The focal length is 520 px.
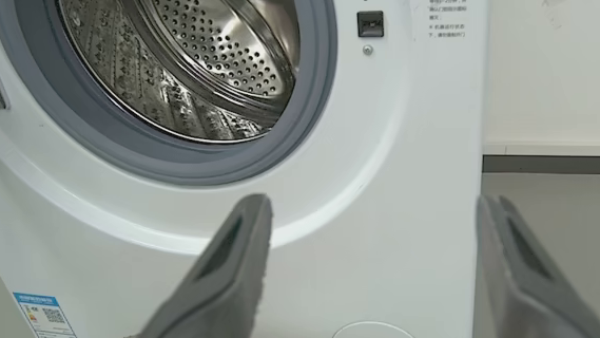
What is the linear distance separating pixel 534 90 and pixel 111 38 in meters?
0.76

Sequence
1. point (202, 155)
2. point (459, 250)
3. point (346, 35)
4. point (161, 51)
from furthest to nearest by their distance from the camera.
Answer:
point (161, 51)
point (202, 155)
point (459, 250)
point (346, 35)

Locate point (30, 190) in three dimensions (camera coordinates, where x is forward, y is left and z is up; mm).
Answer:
(622, 302, -25)

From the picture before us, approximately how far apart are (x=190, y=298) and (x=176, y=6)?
0.86 metres

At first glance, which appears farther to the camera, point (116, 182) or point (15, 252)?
point (15, 252)

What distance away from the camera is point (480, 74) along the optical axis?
41.5 centimetres

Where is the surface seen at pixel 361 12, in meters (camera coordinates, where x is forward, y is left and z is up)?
(0.436, -0.051, 0.131)

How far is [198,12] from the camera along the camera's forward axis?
2.862 ft

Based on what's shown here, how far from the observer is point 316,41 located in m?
0.46

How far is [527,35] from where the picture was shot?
0.94 m

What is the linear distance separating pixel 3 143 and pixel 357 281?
0.42 metres

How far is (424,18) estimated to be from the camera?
1.331 feet

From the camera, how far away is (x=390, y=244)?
528 mm

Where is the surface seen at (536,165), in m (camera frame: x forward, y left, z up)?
(1.052, -0.495, 0.009)

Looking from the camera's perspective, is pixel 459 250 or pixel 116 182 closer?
pixel 459 250

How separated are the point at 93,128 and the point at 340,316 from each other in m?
0.34

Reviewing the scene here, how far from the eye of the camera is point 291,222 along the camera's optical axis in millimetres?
564

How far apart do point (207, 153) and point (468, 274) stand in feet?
1.02

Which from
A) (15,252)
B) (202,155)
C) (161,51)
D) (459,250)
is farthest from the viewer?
(161,51)

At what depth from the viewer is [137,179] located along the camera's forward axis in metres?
0.60

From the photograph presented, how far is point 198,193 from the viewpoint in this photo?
0.58 m

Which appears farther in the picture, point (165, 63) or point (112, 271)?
point (165, 63)

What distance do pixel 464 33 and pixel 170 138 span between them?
377 millimetres
